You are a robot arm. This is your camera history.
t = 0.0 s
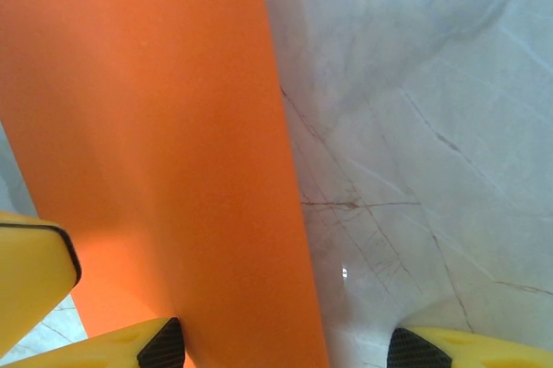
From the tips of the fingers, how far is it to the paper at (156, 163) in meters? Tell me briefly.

Distance from the fingertips to the paper at (156, 163): 0.056m.

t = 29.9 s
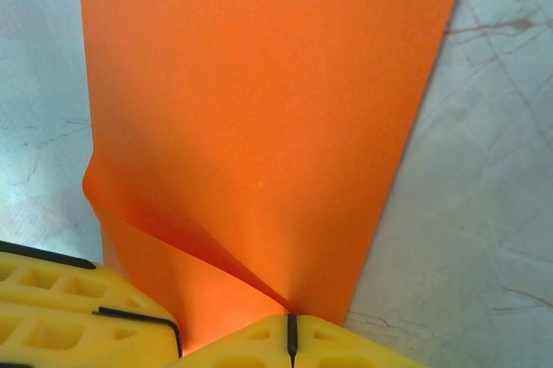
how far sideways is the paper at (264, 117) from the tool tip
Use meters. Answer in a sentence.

The lateral shift required before the jaws line up with the paper at (264, 117) is 0.007m to the left.

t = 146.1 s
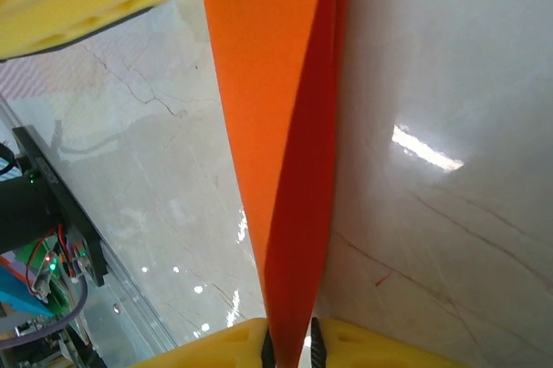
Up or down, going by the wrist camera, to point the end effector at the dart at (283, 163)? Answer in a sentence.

In image space, the end effector points at the dart at (283, 163) after moving up.

